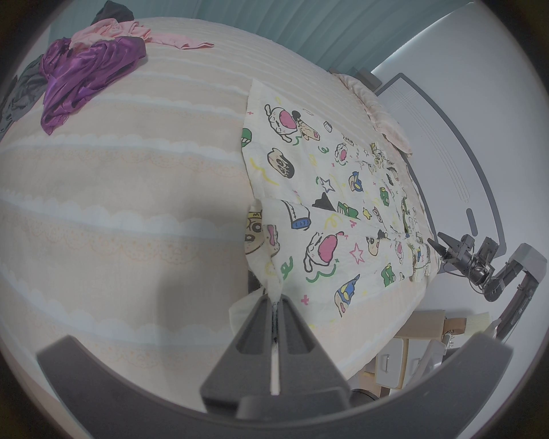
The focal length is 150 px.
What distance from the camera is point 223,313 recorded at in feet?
0.30

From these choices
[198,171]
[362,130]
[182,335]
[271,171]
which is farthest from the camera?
[362,130]

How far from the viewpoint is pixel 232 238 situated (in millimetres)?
115

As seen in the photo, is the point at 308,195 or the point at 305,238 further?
the point at 308,195

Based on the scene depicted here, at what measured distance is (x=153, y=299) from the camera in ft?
0.24

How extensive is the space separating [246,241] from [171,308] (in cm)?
7.3

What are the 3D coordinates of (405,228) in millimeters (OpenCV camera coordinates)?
(350, 24, 313)

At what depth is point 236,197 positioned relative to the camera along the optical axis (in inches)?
5.07

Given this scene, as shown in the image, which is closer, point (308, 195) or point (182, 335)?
point (182, 335)

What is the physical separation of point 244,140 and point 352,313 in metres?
0.24

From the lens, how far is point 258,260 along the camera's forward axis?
0.10 meters

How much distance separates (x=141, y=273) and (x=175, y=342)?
0.172 ft

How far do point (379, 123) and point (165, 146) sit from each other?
91.4 centimetres

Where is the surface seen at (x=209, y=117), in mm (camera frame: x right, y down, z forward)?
(-75, -120, 145)

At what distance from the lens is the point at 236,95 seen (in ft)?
0.60

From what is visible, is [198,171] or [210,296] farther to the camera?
[198,171]

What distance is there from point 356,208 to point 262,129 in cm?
18.0

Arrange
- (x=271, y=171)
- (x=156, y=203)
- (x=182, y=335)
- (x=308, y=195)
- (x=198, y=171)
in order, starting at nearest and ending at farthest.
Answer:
1. (x=182, y=335)
2. (x=156, y=203)
3. (x=198, y=171)
4. (x=271, y=171)
5. (x=308, y=195)

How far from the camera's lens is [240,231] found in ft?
0.39

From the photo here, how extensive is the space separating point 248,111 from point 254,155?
0.280ft

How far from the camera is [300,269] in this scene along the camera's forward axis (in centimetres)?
10.3

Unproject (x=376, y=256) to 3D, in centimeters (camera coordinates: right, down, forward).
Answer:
(13.3, 4.9, 16.6)

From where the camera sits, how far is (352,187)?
0.23 meters
